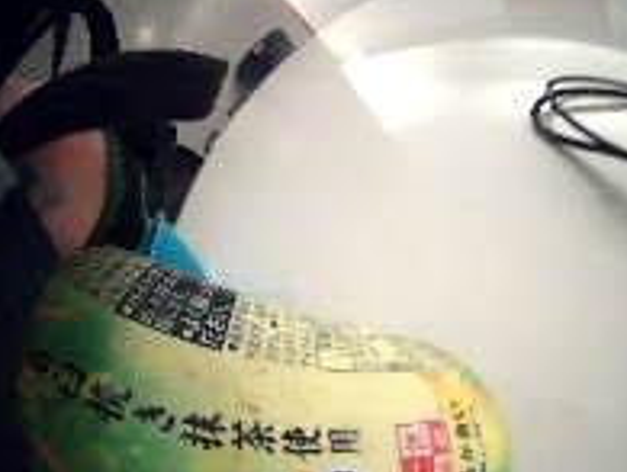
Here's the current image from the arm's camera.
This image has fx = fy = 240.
The depth at the surface at (384, 184) is 13 centimeters.
From the viewpoint of this photo, the surface at (368, 187) is 13 centimeters away.
From the lens, the surface at (545, 158) is about 7 centimeters away.
Comparing the surface at (509, 123) with the surface at (519, 255), the object at greater depth is the surface at (509, 123).
The surface at (419, 316) sits 9 centimeters from the camera.
